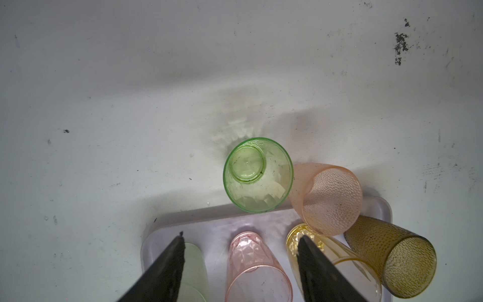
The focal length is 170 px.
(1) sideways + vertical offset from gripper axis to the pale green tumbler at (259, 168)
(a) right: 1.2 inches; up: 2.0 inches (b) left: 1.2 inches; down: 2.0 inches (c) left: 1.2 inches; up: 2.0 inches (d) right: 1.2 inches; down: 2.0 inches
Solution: (d)
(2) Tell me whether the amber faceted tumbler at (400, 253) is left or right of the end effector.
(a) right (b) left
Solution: (a)
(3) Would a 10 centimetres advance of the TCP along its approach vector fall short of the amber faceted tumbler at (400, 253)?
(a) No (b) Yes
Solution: (a)
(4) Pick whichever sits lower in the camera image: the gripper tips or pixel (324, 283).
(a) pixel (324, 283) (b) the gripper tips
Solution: (a)
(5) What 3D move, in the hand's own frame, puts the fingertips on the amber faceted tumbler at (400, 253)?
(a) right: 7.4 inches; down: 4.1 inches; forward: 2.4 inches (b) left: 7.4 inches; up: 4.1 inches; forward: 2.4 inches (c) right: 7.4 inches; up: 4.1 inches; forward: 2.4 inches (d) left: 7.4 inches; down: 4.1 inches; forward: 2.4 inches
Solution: (a)
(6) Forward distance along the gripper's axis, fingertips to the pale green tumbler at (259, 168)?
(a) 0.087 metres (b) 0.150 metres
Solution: (b)
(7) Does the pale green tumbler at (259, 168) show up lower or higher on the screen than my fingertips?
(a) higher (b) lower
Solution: (a)
